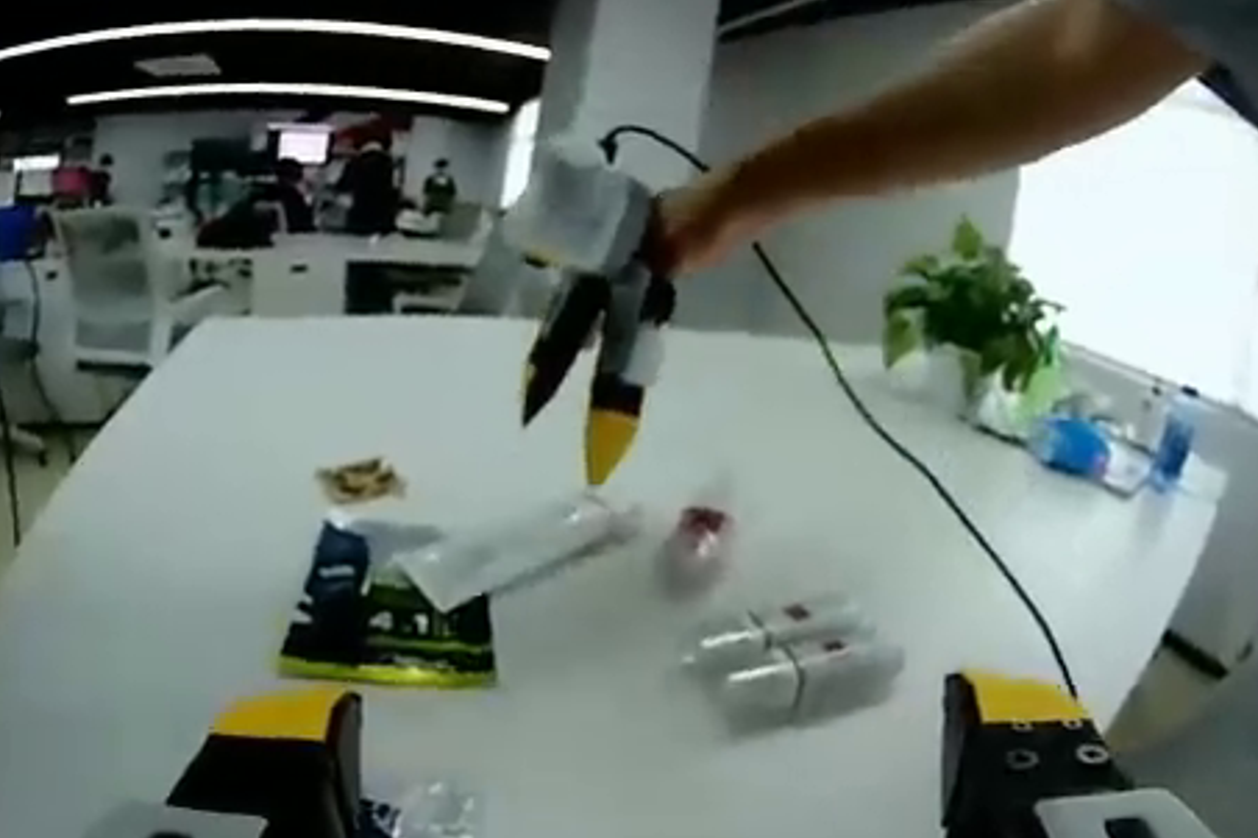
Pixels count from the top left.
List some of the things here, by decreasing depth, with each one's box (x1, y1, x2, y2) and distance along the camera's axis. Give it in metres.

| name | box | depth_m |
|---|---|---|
| computer monitor | [276, 125, 331, 167] | 4.168 |
| green potted plant | [882, 217, 1058, 412] | 0.956 |
| blue plastic package | [1030, 415, 1110, 479] | 0.744 |
| clear plastic wrapper | [660, 476, 735, 596] | 0.384 |
| white plastic package | [392, 493, 637, 612] | 0.366 |
| clear plastic wrapper | [685, 593, 863, 677] | 0.299 |
| clear plastic wrapper | [718, 632, 905, 729] | 0.279 |

